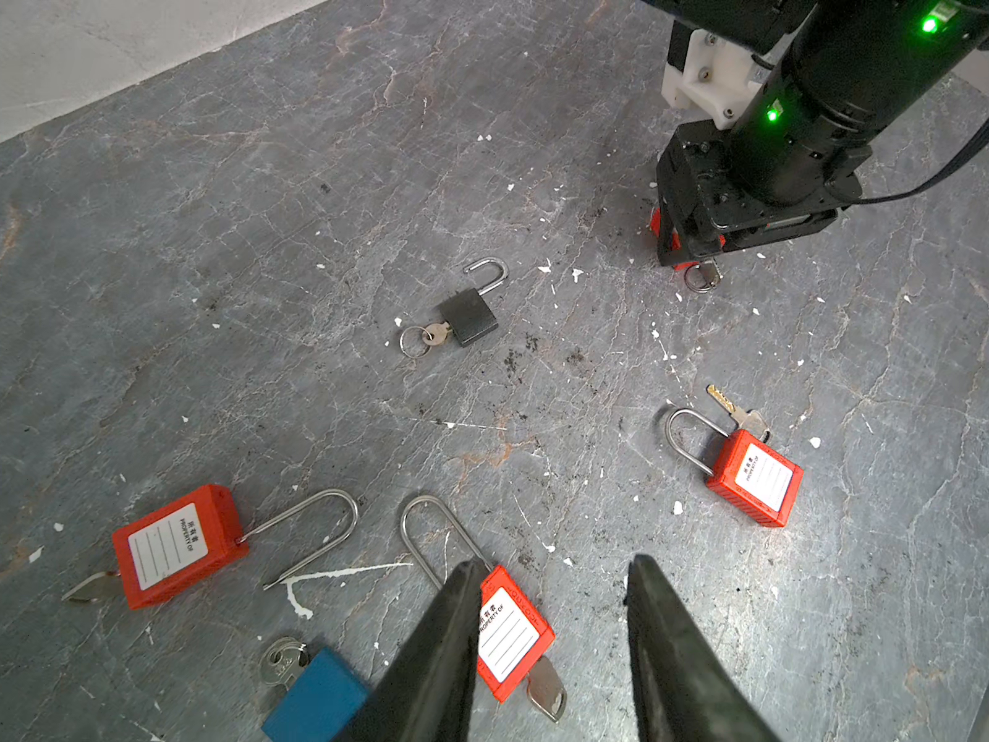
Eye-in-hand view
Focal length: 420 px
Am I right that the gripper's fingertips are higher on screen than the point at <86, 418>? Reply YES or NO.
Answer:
NO.
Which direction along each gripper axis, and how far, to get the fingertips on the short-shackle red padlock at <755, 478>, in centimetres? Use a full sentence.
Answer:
In the gripper frame, the offset from the fingertips to the short-shackle red padlock at <755, 478> is 12.6 centimetres right, 9.3 centimetres down and 13.3 centimetres forward.
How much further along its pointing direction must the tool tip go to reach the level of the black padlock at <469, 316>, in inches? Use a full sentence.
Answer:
Moving straight along its axis, the tool tip reaches the level of the black padlock at <469, 316> after 8.0 inches.
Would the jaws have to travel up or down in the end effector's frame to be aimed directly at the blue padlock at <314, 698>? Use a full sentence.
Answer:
To aim directly at the blue padlock at <314, 698>, the end effector must shift, in its own frame, down.
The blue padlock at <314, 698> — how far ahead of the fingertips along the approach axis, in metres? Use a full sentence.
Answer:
Counting only the direction the gripper points, the blue padlock at <314, 698> is ahead of the jaw tips by 0.050 metres.
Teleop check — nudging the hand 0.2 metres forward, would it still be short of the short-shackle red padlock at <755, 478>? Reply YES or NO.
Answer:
NO
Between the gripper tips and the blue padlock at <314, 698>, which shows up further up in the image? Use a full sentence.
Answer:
In the image, the gripper tips appear further up.
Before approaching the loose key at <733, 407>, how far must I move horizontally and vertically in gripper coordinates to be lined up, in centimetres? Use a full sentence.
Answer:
To center the loose key at <733, 407> on the tool axis, the gripper moves 12.9 centimetres right and 7.7 centimetres down.
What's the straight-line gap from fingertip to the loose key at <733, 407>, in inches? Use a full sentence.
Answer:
The loose key at <733, 407> lies roughly 9.3 inches from the fingertips.
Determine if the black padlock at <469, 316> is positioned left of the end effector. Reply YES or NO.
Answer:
YES
